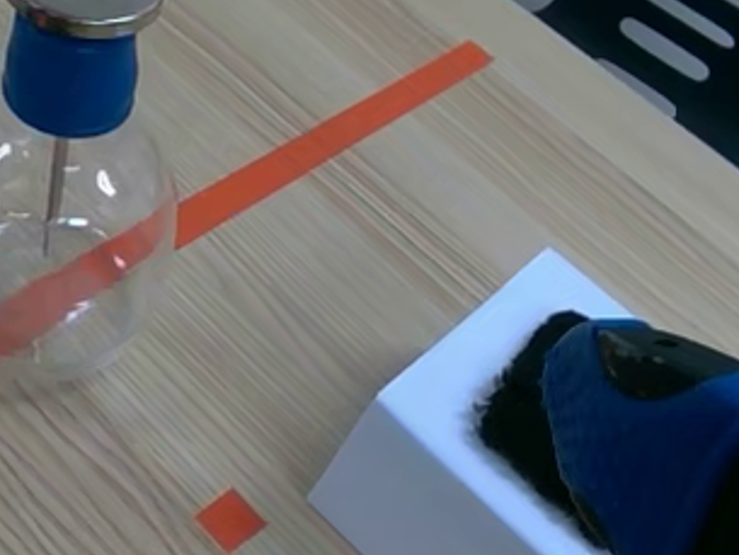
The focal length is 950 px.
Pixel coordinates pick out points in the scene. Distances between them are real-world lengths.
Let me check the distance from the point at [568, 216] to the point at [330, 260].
14.4cm.
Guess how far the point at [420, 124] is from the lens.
52.3cm.
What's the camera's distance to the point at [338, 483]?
34.0cm.
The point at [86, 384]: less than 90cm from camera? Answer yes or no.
Yes.
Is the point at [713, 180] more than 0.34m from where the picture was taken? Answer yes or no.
Yes.
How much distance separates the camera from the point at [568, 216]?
51.6cm.
